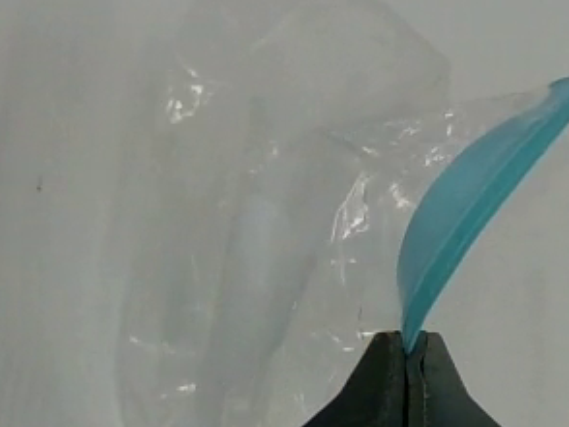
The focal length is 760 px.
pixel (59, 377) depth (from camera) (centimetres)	29.6
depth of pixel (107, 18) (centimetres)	33.9
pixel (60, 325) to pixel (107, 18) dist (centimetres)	13.1
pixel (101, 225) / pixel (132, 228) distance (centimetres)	1.2
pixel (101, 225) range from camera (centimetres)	31.6
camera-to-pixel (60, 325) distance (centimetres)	30.1
